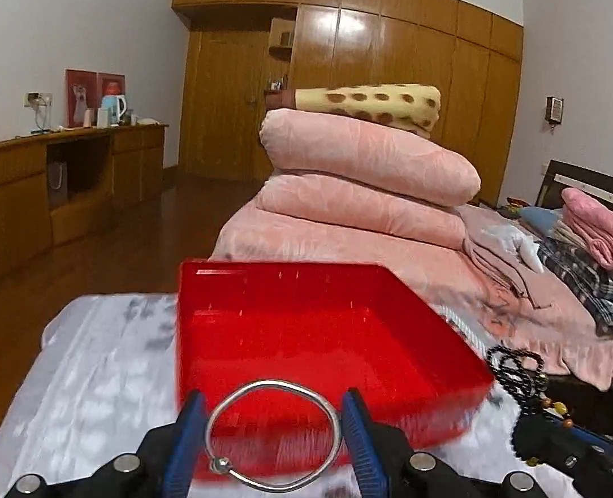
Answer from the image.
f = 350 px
Ranking the tray at pixel (x=313, y=317) and the spot at (x=56, y=100) by depth, the farther comes out as the spot at (x=56, y=100).
From the lens, the spot at (x=445, y=194) is about ninety-five centimetres away.
Measured in 3D, the distance from the spot at (x=447, y=129) to the tray at pixel (x=313, y=317) is three hundred thirty-one centimetres.
In this photo, of the spot at (x=514, y=161) and the spot at (x=379, y=91), the one closer to the camera is the spot at (x=379, y=91).
The spot at (x=445, y=194) and the spot at (x=397, y=129) sit about twenty-three centimetres from each other.
The z-distance from the camera to the spot at (x=397, y=129) is ninety-seven centimetres.
